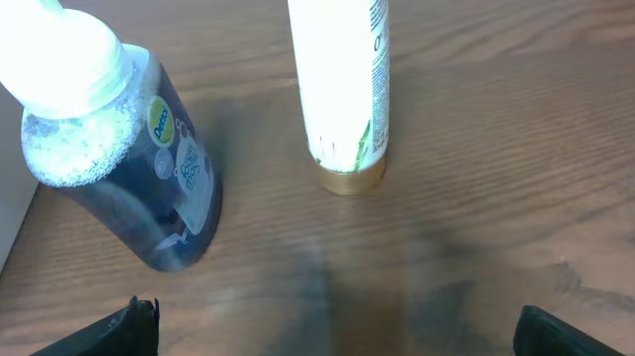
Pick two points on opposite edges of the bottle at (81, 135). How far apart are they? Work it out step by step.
Actual size ≈ 6.7 cm
Edges: (27, 164), (172, 89)
Size in pixels = √((172 − 27)² + (164 − 89)²) = 163 px
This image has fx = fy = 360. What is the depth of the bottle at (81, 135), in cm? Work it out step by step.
Depth = focal length × actual size ÷ size in pixels = 360 × 6.7 ÷ 163 = 14.8 cm
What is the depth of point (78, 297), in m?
0.209
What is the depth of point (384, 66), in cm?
17.1
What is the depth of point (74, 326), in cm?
20.0
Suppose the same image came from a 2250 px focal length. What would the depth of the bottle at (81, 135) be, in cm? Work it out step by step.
Depth = focal length × actual size ÷ size in pixels = 2250 × 6.7 ÷ 163 = 92.5 cm
